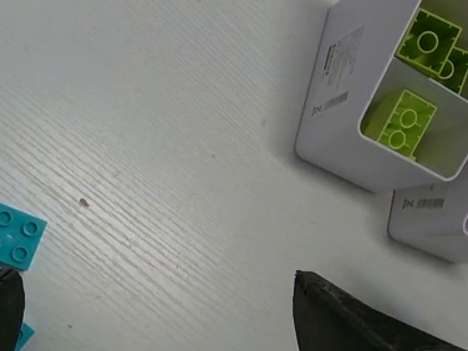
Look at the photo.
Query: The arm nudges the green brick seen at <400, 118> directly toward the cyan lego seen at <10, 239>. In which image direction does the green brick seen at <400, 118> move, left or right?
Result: Left
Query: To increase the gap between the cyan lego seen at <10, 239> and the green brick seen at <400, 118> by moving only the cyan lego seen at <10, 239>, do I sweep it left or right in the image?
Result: Left
